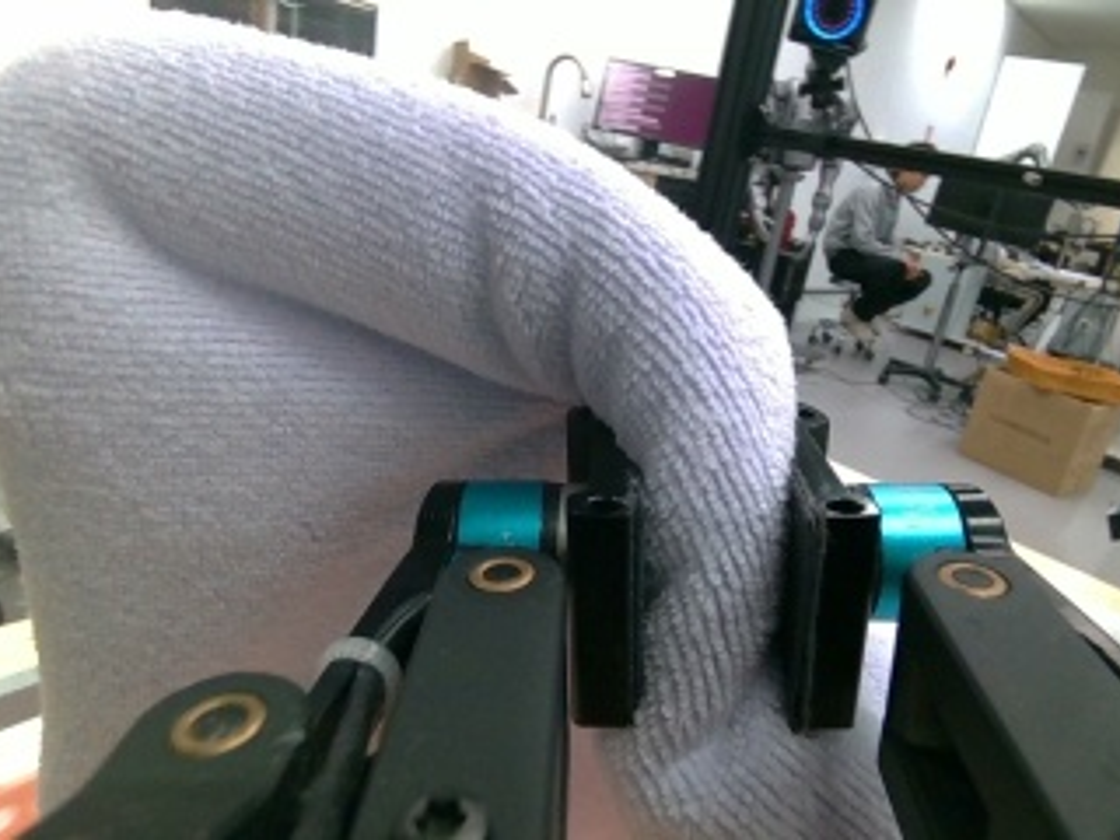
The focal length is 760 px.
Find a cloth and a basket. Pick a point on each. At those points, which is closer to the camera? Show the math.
Cloth: pixel (215, 197), depth ≈ 8.7 cm
Basket: pixel (1072, 376), depth ≈ 272.1 cm
Compare the depths: 8.7 < 272.1
Answer: cloth
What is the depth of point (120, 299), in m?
0.090
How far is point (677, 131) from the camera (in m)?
4.023
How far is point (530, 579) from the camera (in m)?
0.070
